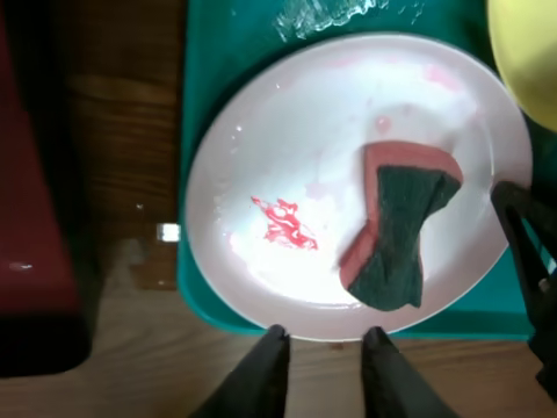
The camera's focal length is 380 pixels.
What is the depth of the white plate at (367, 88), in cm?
19.5
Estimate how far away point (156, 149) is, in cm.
18.8
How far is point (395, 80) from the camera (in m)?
0.18
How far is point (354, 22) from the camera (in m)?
0.17
